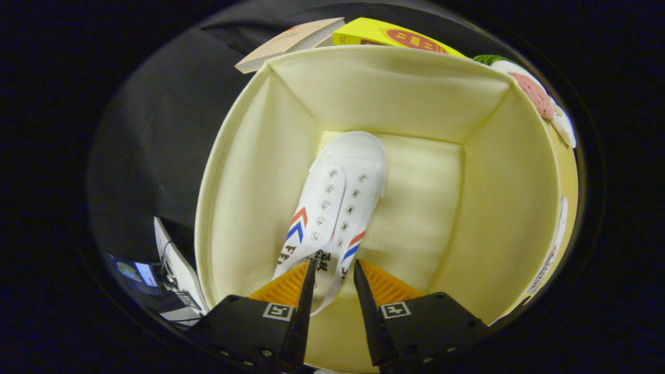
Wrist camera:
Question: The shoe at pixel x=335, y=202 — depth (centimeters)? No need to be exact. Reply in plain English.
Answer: Measured from the camera, the shoe at pixel x=335, y=202 is 16 centimeters away.

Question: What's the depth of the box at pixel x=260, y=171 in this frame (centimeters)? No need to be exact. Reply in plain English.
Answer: From the look of it, the box at pixel x=260, y=171 is 13 centimeters from the camera.

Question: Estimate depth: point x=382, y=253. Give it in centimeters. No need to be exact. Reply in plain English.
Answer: The camera sees point x=382, y=253 at a depth of 19 centimeters.

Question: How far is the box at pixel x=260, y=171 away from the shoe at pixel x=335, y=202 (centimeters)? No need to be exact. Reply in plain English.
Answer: distance from the box at pixel x=260, y=171 to the shoe at pixel x=335, y=202 is roughly 8 centimeters

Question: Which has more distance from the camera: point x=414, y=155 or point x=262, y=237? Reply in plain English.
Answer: Of point x=262, y=237 and point x=414, y=155, the one sitting further away is point x=414, y=155.

